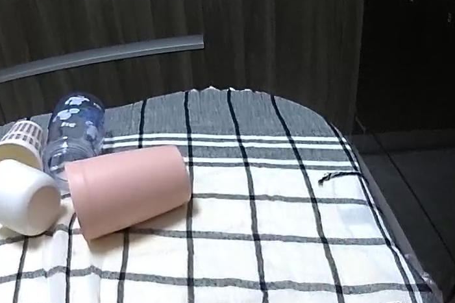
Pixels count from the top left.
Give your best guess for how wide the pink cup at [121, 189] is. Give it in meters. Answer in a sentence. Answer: The breadth of the pink cup at [121, 189] is about 0.065 m.
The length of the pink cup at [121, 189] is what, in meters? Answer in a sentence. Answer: Tip to tip, the pink cup at [121, 189] measures about 0.105 m.
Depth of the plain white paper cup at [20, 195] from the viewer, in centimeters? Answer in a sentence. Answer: The plain white paper cup at [20, 195] sits 34.1 cm from the camera.
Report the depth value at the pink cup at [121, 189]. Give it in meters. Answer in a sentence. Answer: The camera is separated from the pink cup at [121, 189] by 0.338 m.
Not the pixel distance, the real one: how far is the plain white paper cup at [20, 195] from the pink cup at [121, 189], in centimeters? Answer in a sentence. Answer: The vector from the plain white paper cup at [20, 195] to the pink cup at [121, 189] has a length of 10.1 cm.
